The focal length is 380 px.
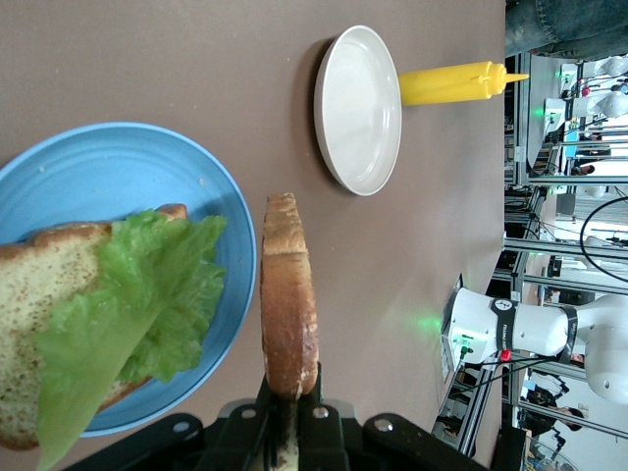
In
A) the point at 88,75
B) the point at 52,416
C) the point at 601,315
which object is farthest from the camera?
the point at 601,315

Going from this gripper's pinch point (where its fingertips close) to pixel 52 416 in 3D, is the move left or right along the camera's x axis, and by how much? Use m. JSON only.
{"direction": "left", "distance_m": 0.105}

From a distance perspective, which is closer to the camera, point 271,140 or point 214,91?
point 214,91

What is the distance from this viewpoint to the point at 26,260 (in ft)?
0.62

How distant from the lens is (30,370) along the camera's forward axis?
18.7 cm

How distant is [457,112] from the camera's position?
88.7cm

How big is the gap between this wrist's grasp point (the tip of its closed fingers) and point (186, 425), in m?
0.06

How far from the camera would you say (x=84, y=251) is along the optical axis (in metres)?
0.21

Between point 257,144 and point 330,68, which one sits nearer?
point 257,144

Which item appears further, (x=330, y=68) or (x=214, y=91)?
(x=330, y=68)

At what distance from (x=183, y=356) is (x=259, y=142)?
0.20 metres

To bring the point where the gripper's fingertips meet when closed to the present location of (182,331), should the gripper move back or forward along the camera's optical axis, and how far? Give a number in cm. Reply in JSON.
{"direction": "forward", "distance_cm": 9.3}

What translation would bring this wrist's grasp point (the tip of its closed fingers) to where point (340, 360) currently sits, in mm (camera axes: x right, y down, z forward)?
(43, 108, 371)

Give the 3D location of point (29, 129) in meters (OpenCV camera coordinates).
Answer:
(-0.163, -0.063, 0.214)

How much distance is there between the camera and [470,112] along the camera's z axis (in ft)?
3.25

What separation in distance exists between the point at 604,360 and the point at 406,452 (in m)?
0.92

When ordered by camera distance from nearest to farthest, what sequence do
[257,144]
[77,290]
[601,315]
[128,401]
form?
[77,290] → [128,401] → [257,144] → [601,315]

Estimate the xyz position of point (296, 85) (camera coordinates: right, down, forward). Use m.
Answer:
(-0.021, -0.163, 0.402)

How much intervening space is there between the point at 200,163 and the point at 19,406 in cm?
18.2

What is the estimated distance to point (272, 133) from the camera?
378 millimetres

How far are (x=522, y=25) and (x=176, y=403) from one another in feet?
5.05

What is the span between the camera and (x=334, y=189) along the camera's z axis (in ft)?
1.57

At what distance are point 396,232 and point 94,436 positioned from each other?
0.51 m

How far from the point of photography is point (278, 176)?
390mm

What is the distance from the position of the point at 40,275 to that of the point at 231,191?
0.488ft

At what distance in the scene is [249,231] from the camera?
32.4 centimetres

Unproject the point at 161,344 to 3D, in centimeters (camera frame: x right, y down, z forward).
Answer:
(-10.2, 6.9, 24.8)
